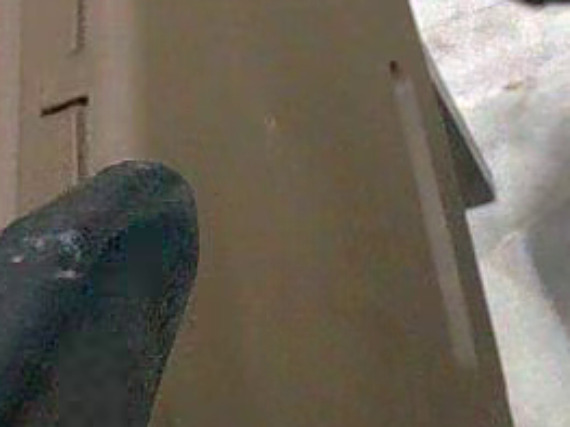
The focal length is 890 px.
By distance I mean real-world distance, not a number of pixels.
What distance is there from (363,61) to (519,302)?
1.913 feet

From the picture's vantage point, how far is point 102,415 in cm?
7.9

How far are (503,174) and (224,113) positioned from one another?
705 mm

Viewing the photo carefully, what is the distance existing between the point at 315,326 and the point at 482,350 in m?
0.123

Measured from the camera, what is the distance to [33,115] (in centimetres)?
22.9

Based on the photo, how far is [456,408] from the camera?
0.302 m

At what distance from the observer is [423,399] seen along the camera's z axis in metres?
0.284

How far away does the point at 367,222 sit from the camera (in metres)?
0.293

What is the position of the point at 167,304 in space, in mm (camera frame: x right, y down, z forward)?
(-12, 10, 99)

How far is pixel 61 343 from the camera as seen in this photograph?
0.070 meters

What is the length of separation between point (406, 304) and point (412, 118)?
0.096 metres

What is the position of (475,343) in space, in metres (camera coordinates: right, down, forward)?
(0.074, 0.050, 0.338)

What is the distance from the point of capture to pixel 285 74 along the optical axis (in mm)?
278

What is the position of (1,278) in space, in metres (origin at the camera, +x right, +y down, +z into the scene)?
(-0.022, 0.005, 0.072)

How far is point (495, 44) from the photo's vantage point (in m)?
0.951

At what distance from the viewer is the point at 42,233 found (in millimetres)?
78
